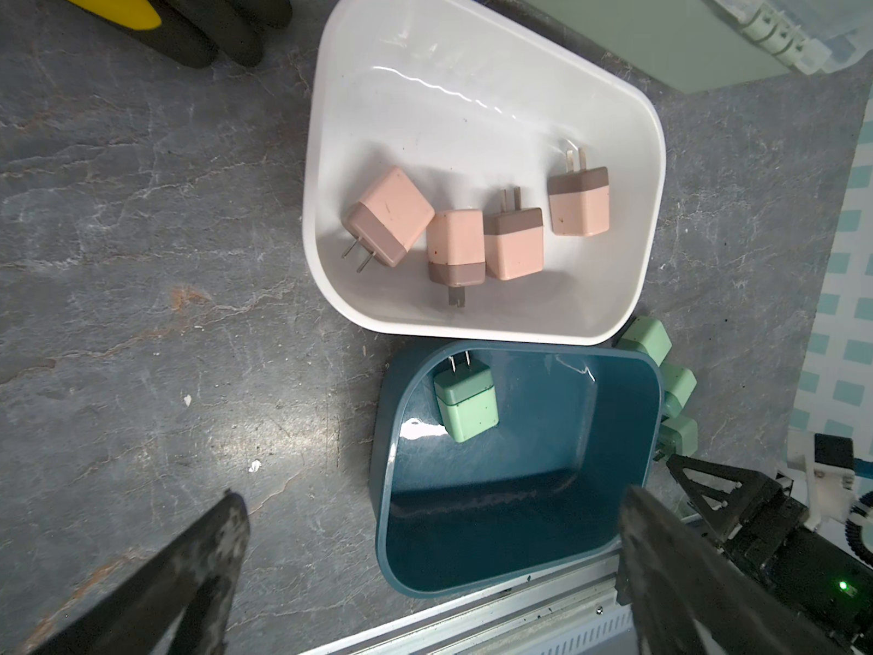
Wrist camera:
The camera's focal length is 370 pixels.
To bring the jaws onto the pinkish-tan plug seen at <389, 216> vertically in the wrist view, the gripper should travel 1.5 inches up.
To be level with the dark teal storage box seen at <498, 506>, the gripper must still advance 6.2 inches.
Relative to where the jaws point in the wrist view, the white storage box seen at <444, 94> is 4.1 inches up.
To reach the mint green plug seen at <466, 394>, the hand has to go right.
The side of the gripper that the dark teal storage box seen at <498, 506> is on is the right.
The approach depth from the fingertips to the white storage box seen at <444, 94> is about 8.9 inches.
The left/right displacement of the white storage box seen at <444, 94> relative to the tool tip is 0.5 inches to the right.
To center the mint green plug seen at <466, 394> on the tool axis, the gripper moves 1.1 inches to the right and 3.2 inches down.
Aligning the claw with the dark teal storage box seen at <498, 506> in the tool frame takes 2.5 inches to the right and 7.7 inches down.
